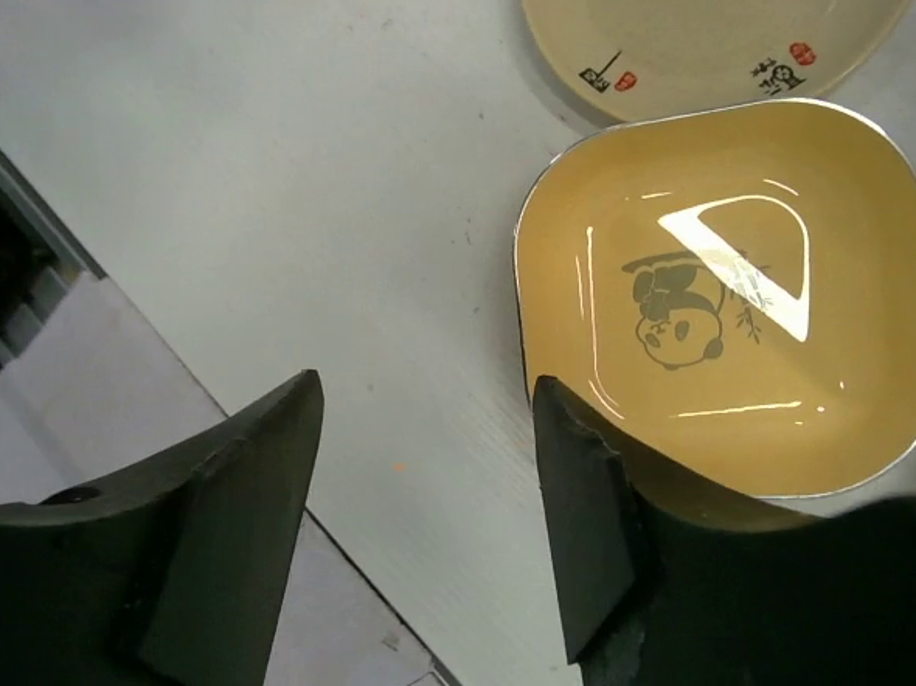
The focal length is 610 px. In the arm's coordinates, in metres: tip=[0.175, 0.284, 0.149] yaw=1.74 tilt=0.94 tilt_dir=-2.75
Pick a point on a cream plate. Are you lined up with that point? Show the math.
Cream plate: at (654, 27)
Spot straight below the gripper: (522, 365)
Gap right in the picture ≈ 0.057 m
Gap up in the picture ≈ 0.144 m
Picture right, in the arm's axes = (cos(yaw), sin(yaw)) = (cos(1.74), sin(1.74)) = (-0.168, 0.986)
Picture up, in the arm's axes = (-sin(yaw), cos(yaw)) = (-0.986, -0.168)
Move = gap right × picture right + gap up × picture up = 0.057 × (-0.168, 0.986) + 0.144 × (-0.986, -0.168) = (-0.152, 0.032) m
Goal = tip + move = (0.175, 0.284) + (-0.152, 0.032) = (0.023, 0.316) m
Length of the move = √((-0.152)² + 0.032²) = 0.155 m
Lined up (within 0.02 m)? 0.155 ≥ 0.02, so no
